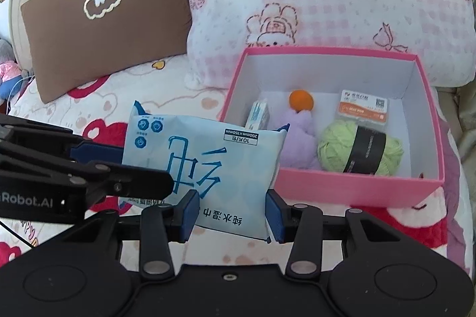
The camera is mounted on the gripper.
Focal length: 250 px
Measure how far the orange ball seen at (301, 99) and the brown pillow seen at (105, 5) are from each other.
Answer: 0.481 metres
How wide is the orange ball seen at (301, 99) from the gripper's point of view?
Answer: 0.042 metres
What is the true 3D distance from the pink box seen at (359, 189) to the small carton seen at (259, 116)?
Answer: 0.189 metres
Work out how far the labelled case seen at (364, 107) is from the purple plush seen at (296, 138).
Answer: 0.122 metres
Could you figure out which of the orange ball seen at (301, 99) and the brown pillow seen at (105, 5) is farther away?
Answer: The brown pillow
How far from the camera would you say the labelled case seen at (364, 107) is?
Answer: 0.343 metres
